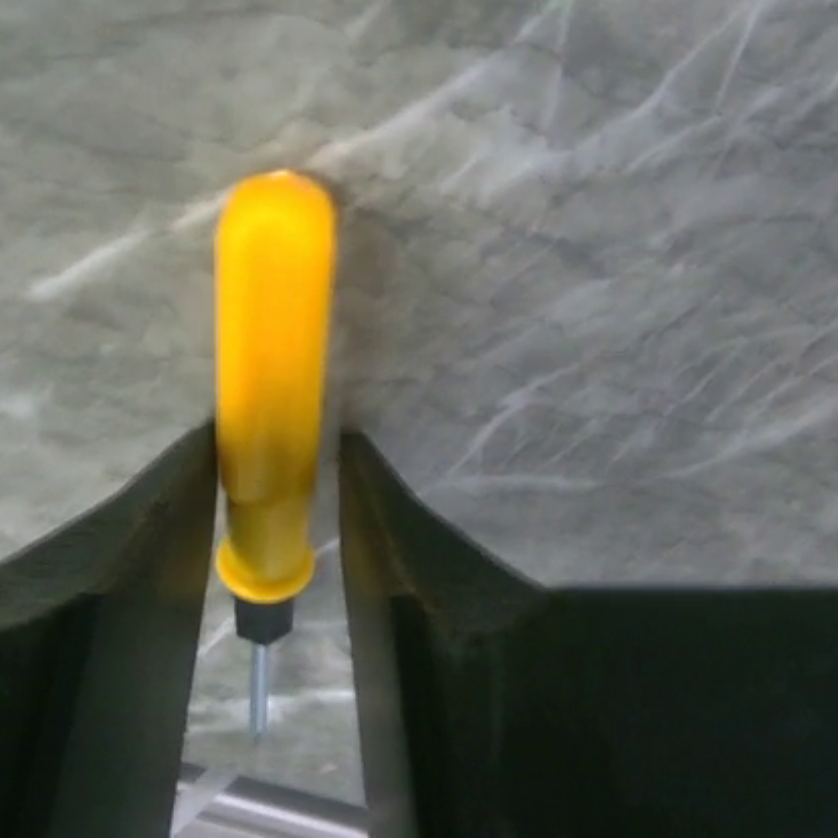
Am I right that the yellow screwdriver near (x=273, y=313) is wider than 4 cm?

No

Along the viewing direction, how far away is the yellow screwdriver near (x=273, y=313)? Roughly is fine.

12 cm

